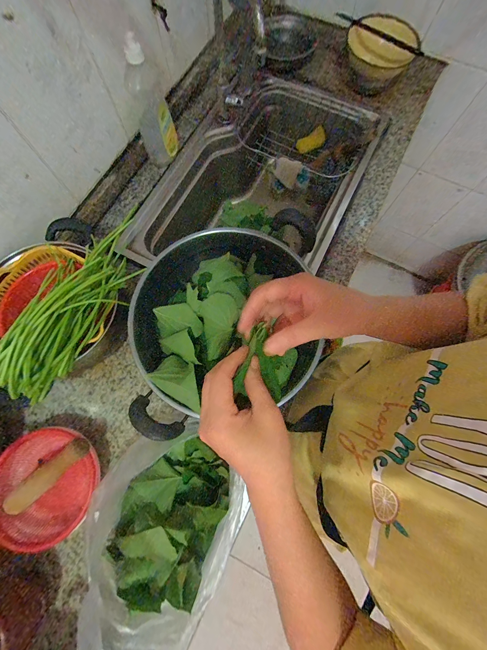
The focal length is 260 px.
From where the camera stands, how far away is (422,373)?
252 millimetres

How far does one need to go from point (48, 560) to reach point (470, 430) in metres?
0.687

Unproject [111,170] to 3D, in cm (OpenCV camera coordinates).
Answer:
(-32.6, -38.2, 64.0)

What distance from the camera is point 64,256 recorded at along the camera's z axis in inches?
18.83

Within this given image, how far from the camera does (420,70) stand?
72.0cm

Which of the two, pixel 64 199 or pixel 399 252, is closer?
pixel 64 199

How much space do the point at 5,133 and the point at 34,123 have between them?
0.056 m

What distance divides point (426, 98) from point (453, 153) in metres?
0.209

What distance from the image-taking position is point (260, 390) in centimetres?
23.7

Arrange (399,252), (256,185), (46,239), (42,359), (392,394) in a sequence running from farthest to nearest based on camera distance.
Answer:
(399,252) > (256,185) > (46,239) > (42,359) > (392,394)

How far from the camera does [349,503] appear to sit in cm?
24.7

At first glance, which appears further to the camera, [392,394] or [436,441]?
[392,394]

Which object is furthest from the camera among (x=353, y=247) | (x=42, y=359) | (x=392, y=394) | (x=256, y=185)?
(x=256, y=185)

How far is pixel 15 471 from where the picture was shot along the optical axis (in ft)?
1.499

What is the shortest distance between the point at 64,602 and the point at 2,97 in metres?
0.825

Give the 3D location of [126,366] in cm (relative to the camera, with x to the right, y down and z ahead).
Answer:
(-24.3, 8.6, 53.8)

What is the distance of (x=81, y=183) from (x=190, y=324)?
0.427 meters

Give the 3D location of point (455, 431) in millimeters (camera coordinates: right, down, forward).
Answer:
(155, 78, 189)

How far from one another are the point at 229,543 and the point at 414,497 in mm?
309

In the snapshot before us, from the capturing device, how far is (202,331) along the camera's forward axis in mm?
449

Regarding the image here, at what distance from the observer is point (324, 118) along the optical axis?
0.808 metres

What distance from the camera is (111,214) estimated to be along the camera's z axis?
64.8cm

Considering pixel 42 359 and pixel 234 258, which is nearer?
pixel 42 359
